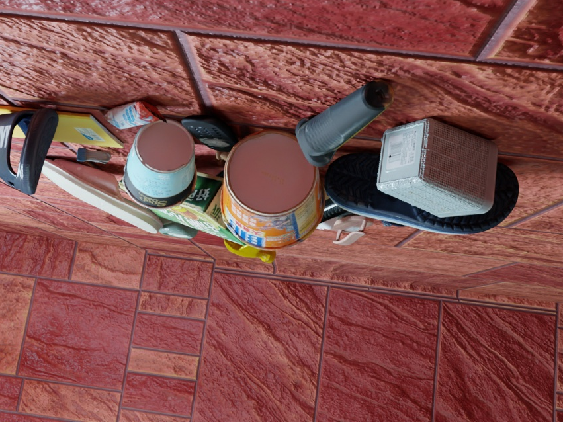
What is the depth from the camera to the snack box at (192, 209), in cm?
99.2
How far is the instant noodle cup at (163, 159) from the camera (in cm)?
84.2
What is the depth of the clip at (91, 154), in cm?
103.5
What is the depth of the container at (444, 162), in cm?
71.4
